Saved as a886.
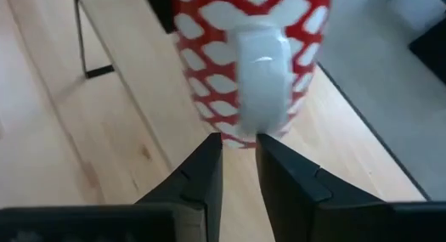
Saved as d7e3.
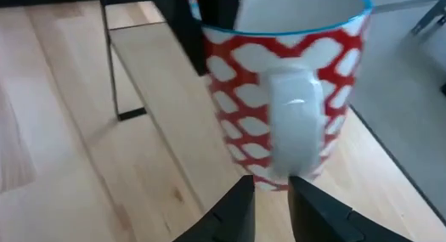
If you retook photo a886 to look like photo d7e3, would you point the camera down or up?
up

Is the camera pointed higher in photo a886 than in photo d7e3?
no

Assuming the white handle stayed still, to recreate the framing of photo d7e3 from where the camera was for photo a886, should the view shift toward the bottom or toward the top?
toward the top

